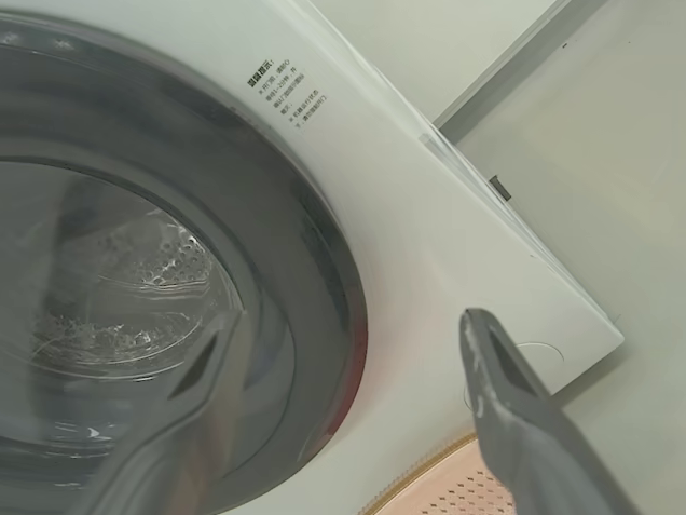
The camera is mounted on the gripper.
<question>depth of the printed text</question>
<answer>Roughly 37.6 cm.</answer>
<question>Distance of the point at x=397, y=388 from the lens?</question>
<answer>Roughly 52.7 cm.</answer>
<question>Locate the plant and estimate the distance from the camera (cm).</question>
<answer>Not visible.</answer>
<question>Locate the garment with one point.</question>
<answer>Can't see any garment.</answer>
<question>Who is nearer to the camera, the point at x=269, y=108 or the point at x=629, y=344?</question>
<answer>The point at x=269, y=108.</answer>
